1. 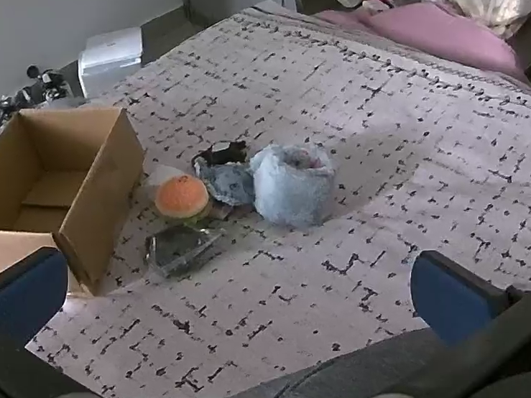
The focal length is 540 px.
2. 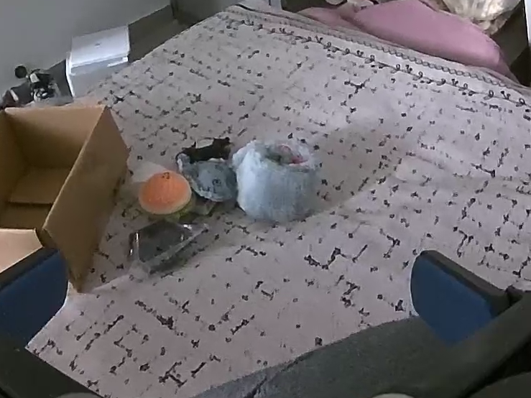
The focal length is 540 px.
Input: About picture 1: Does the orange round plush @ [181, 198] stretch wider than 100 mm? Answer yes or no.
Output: no
